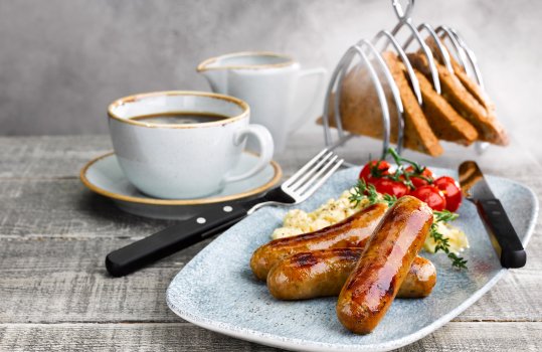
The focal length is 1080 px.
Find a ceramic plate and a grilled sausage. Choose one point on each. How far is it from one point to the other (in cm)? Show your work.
Ceramic plate: at (173, 209), depth ≈ 79.7 cm
Grilled sausage: at (336, 273), depth ≈ 64.7 cm
Gap across the image ≈ 11.6 cm
Depth gap = 79.7 - 64.7 = 15.0 cm
Total distance = sqrt(gap across the image^2 + depth gap^2) = sqrt(11.6^2 + 15.0^2) = 19.0 cm
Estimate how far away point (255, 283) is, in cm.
68.0
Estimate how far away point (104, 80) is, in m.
1.192
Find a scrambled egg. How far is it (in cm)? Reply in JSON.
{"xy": [344, 211], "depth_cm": 75.4}
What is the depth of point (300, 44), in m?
1.165
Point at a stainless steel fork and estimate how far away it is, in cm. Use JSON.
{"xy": [220, 217], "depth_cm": 75.5}
